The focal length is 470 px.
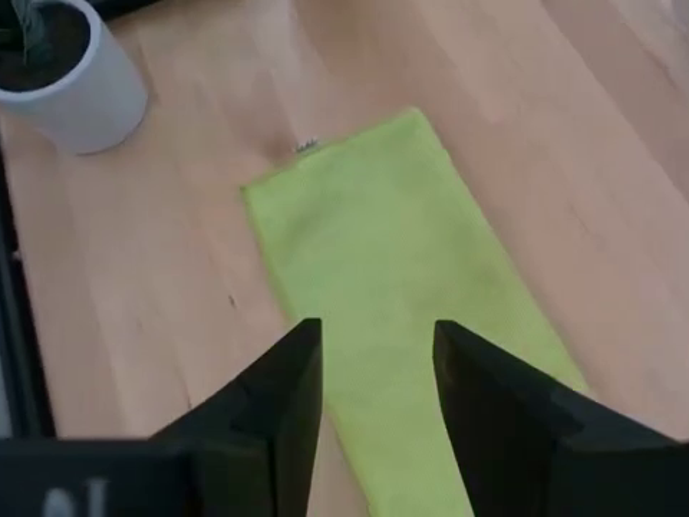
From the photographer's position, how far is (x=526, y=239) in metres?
0.334

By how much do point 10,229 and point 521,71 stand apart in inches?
16.99

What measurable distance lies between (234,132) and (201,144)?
0.028m

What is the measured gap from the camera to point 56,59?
12.51 inches

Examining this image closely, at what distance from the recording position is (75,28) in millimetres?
331

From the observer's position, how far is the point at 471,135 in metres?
0.362

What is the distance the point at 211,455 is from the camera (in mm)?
36

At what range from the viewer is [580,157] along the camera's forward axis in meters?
0.349

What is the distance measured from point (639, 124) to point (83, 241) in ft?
1.429

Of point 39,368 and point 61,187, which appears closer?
point 39,368

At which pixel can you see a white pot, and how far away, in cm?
(65, 79), 31.4 cm

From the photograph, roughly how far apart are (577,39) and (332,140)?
0.217 metres

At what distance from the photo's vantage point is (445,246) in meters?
0.337

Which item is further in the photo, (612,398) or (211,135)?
(211,135)

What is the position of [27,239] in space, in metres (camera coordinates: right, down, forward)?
(-0.251, -0.015, 0.367)

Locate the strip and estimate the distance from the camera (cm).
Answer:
(385, 259), 33.7 cm

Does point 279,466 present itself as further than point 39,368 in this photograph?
No

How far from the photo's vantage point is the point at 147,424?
0.317 m

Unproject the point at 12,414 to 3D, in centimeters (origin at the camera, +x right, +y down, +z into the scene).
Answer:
(-23.3, 10.9, 32.4)
